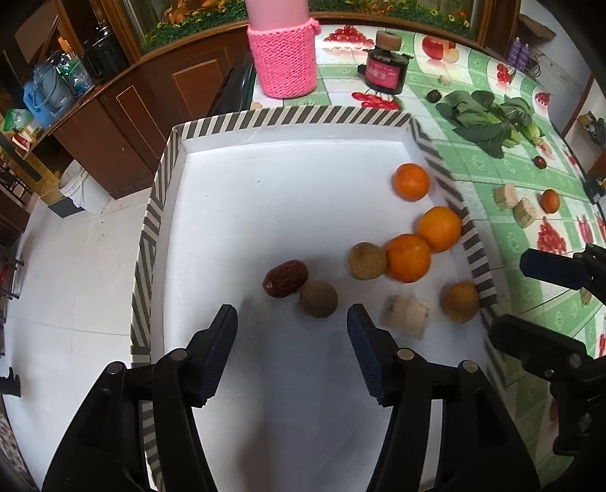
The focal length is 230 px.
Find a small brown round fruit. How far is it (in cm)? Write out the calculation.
Location: (367, 260)
Endpoints: (367, 242), (367, 279)
Apparent span = 279 - 242 = 37 px
Physical span ~ 2.3 cm
Depth = focal length * physical span / apparent span = 230 * 2.3 / 37 = 14.3 cm
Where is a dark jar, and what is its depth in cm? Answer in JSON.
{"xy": [386, 67], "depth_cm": 21.2}
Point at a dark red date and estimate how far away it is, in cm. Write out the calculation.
Location: (283, 281)
Endpoints: (265, 290), (306, 268)
Apparent span = sqrt((306 - 265)**2 + (290 - 268)**2) = 47 px
Physical span ~ 2.8 cm
Depth = focal length * physical span / apparent span = 230 * 2.8 / 47 = 13.7 cm
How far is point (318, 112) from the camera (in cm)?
17.6
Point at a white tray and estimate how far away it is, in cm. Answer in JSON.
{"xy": [261, 195], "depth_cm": 17.7}
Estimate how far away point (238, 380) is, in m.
0.125
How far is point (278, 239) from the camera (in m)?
0.162
